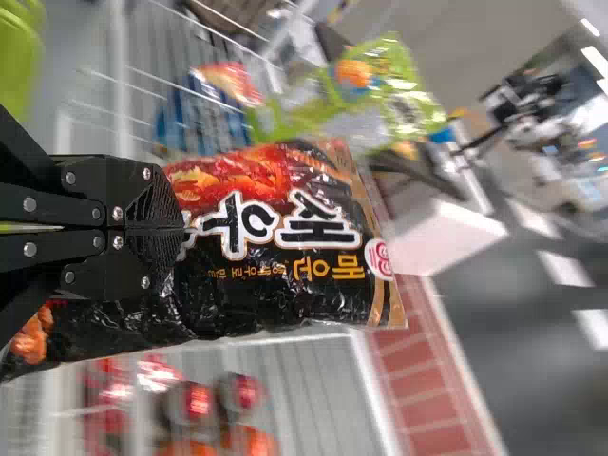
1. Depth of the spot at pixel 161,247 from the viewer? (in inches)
5.8 inches
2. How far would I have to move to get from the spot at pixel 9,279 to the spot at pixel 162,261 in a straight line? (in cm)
5.5 centimetres
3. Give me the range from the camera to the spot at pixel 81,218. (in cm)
11.0 centimetres
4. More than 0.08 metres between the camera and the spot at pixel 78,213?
yes
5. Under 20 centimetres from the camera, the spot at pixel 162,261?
yes
